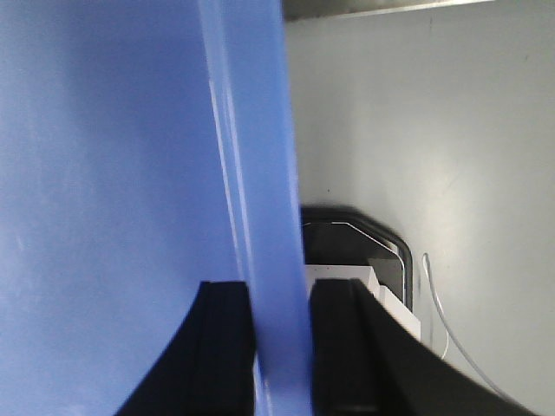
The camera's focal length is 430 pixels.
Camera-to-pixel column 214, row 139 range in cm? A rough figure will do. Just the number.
17
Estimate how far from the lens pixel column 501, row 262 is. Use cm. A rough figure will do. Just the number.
91
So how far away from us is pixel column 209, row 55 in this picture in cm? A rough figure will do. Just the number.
10
